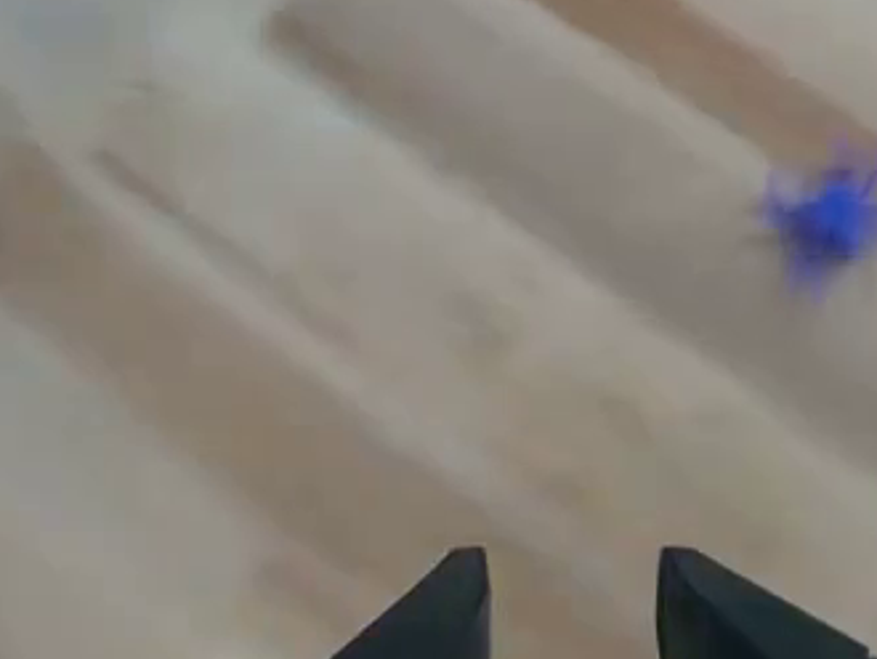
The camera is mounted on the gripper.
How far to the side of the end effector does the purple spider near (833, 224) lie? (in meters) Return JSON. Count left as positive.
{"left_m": -0.060}

